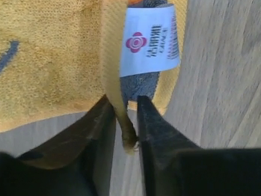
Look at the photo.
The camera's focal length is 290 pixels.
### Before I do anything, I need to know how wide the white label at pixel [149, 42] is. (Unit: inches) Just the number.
1.0

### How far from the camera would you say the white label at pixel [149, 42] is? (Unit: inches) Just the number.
5.3

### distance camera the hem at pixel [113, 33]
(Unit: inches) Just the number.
5.0

